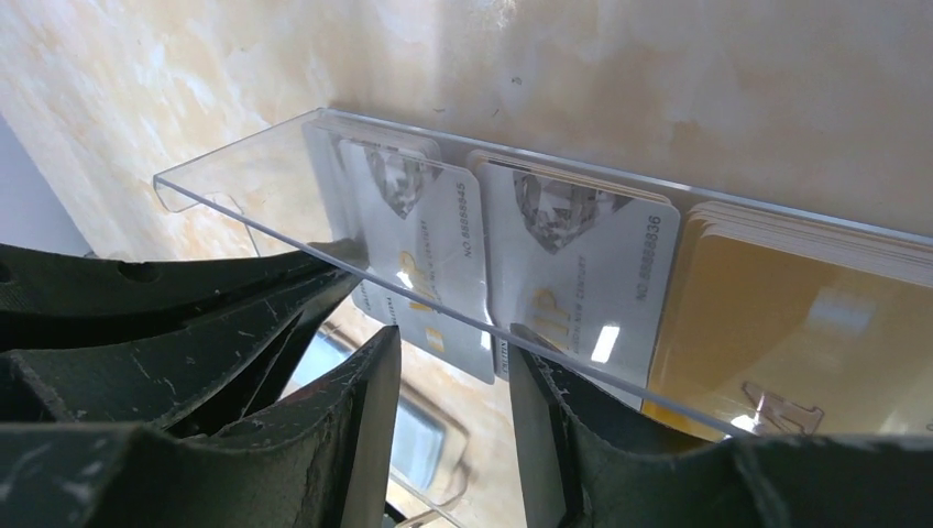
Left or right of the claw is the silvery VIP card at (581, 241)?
right
